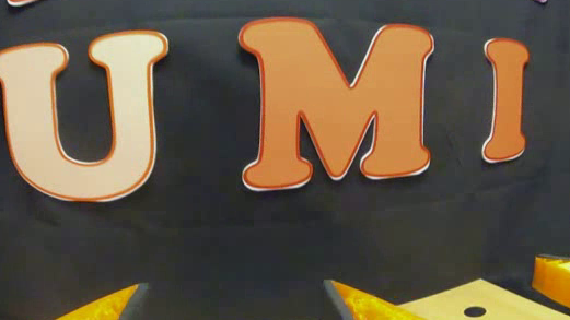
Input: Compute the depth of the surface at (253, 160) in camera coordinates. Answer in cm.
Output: About 59.6 centimetres.
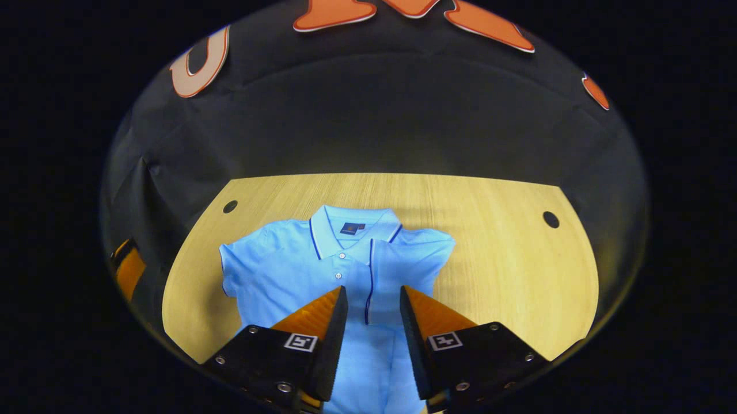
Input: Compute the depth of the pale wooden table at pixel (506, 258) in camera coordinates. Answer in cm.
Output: About 23.6 centimetres.
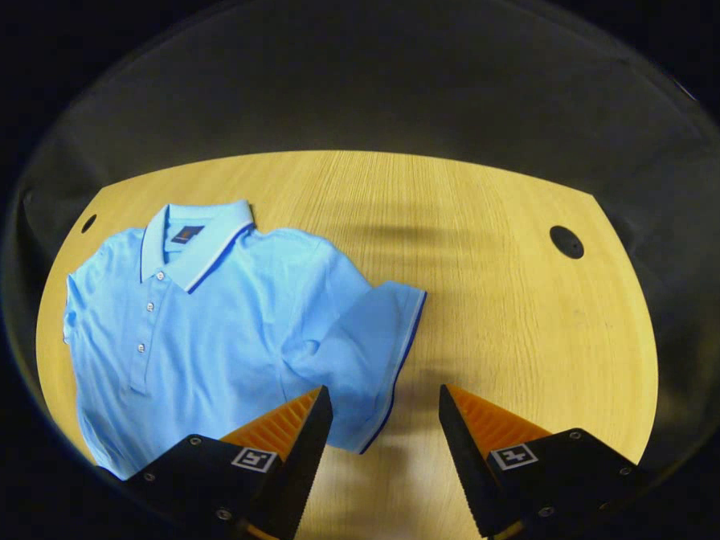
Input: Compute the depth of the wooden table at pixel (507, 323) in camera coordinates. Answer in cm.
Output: About 17.3 centimetres.
